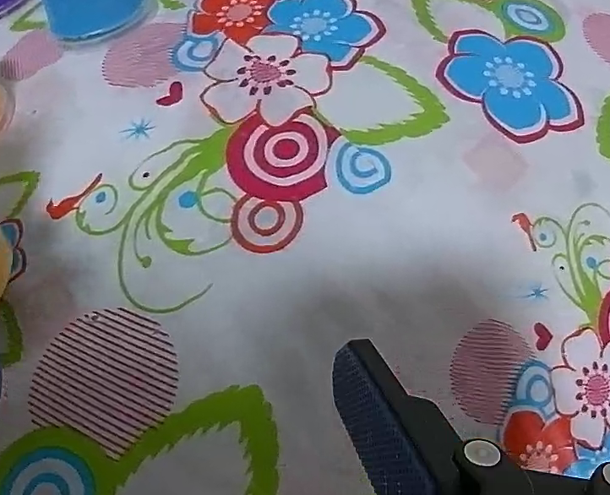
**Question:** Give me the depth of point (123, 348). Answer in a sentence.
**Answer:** The camera is 183 mm from point (123, 348).

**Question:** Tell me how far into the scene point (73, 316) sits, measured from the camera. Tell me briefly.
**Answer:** 190 mm.

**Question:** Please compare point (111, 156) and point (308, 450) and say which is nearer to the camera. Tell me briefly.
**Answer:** Looks like point (308, 450).

